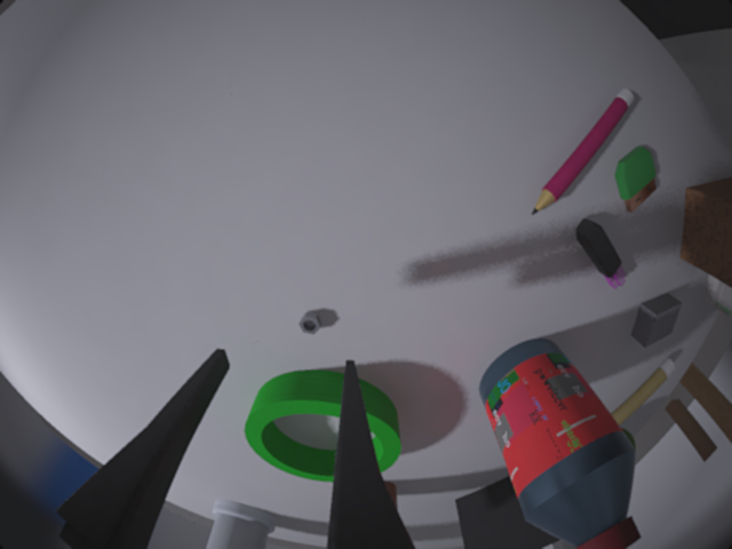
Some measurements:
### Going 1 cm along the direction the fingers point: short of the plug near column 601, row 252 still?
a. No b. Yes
b.

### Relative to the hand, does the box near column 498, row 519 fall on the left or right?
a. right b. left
a.

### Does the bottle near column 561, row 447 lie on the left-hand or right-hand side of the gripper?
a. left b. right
b.

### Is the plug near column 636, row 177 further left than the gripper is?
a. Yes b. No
b.

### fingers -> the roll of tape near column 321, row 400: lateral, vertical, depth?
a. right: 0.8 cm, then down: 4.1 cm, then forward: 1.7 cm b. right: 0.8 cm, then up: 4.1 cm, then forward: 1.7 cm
a.

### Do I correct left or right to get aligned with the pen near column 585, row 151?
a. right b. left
a.

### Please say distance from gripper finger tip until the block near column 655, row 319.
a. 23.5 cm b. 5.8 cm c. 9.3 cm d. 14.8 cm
a.

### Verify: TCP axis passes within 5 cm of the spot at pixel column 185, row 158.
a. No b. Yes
a.

